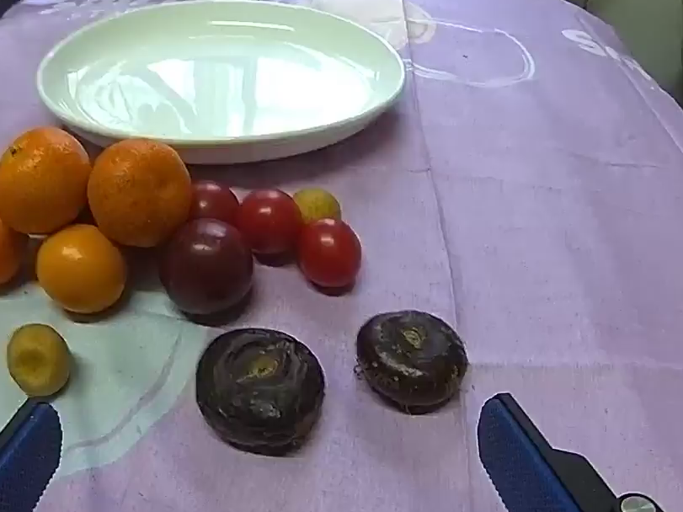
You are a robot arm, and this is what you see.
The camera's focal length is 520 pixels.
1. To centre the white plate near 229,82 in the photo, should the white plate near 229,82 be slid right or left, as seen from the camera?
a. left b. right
b. right
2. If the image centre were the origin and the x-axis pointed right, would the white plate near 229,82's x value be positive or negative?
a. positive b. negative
b. negative
